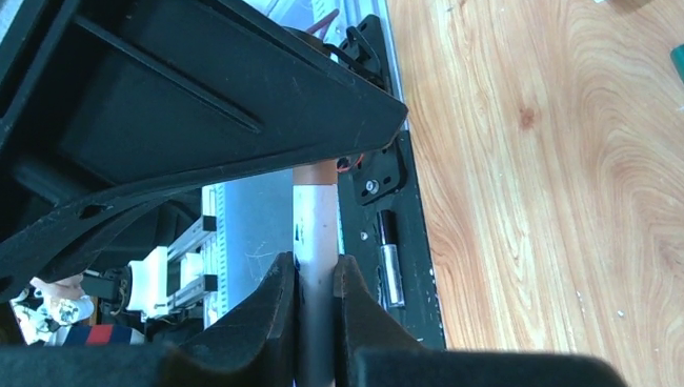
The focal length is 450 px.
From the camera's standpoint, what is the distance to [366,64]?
48.5 cm

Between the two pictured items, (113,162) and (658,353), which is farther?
(658,353)

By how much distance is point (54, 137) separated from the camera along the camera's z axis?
111 mm

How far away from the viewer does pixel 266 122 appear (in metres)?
0.118

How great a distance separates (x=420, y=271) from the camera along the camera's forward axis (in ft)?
1.297

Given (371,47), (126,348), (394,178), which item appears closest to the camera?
(126,348)

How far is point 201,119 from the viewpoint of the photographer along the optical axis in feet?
0.382

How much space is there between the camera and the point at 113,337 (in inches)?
40.59

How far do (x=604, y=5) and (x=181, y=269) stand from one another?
900mm

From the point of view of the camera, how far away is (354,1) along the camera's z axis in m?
0.531

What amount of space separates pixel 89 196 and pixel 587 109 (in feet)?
0.951

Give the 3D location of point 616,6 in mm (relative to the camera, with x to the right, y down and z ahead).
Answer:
(171, -116, 284)

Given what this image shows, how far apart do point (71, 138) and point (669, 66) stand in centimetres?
29.5

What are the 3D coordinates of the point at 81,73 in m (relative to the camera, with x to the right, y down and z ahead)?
(-0.063, -0.029, 0.109)

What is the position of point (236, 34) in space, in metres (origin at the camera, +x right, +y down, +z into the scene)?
(-0.027, -0.040, 0.116)

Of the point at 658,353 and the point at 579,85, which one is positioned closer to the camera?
the point at 658,353

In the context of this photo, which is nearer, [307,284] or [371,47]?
[307,284]

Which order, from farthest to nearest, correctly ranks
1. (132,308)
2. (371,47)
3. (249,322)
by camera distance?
(132,308), (371,47), (249,322)

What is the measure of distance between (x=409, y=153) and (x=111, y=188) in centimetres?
34.2

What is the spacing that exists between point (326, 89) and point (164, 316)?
0.999 m

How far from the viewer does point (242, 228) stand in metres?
0.729

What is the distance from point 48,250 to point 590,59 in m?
0.313

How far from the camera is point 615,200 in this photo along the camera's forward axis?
27.0 centimetres
